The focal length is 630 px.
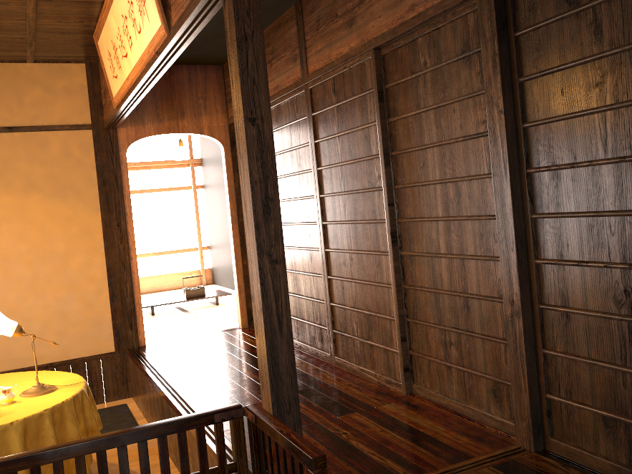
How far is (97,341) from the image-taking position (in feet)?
18.7

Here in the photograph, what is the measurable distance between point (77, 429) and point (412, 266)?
1.99 metres

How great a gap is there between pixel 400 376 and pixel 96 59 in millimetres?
3871

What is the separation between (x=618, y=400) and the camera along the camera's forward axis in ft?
7.85

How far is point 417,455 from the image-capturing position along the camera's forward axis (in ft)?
9.28

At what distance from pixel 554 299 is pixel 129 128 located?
4349mm

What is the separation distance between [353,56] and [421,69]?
63 centimetres

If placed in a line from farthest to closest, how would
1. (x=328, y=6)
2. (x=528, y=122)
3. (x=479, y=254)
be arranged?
(x=328, y=6) → (x=479, y=254) → (x=528, y=122)

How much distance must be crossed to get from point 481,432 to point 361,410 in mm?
715

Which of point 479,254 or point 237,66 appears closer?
point 237,66

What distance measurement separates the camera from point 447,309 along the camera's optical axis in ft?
10.9

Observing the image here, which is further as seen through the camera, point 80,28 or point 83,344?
point 83,344

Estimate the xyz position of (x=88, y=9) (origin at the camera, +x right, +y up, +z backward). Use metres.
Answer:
(-1.54, 1.54, -4.27)

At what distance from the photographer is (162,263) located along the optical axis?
46.8 ft

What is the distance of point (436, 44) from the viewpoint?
10.3ft

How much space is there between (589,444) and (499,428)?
0.52 m

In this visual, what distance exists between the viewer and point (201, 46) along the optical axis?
5.39m

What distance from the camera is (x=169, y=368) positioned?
4.92 metres

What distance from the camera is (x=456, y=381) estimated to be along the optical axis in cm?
333

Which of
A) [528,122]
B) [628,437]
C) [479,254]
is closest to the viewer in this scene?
[628,437]

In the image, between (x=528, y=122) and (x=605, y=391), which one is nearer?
(x=605, y=391)

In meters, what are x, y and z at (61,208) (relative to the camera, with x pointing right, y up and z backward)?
(-2.22, 0.25, -5.58)

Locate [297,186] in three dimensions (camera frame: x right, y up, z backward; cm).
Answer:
(-14, 39, -486)
